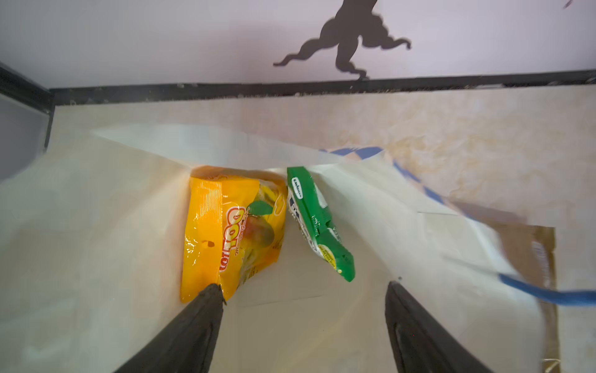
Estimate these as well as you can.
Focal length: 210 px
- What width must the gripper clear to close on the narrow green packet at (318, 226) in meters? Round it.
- 0.04 meters
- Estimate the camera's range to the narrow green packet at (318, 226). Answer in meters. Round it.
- 0.22 meters
